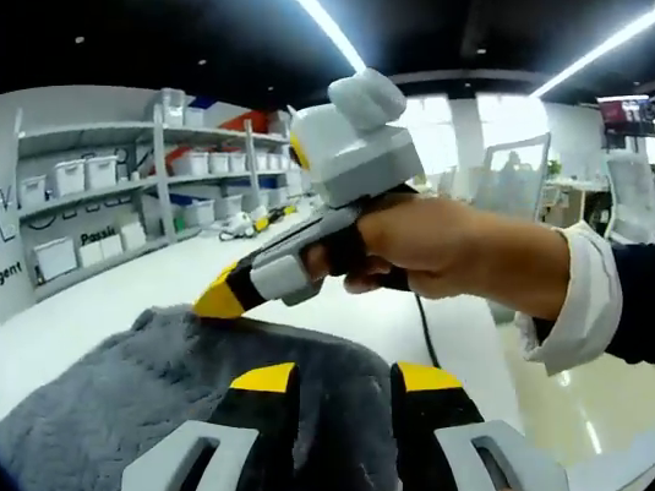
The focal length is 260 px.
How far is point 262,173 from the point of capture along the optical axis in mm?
3657

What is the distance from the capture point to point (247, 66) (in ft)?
9.196

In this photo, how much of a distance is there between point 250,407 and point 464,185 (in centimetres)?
503.8

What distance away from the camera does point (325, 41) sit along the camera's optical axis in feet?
8.684

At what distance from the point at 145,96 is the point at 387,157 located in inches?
139.29

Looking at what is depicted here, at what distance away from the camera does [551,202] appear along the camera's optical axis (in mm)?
2658

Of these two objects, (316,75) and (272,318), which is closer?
(272,318)

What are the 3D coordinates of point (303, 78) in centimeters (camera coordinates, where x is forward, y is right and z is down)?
(362.6, -44.0, -272.0)

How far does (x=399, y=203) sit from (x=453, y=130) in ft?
18.417

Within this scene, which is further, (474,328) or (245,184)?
(245,184)

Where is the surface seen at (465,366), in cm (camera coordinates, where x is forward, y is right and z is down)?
(15.6, 10.0, 8.9)

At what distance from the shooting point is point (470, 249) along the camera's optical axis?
0.122m

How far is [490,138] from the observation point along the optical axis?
429.4cm

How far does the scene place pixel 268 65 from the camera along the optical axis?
2945 millimetres

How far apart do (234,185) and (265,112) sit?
1.779 m

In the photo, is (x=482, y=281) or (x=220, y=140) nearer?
(x=482, y=281)

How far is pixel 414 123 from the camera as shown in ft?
15.724

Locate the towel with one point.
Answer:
(131,399)
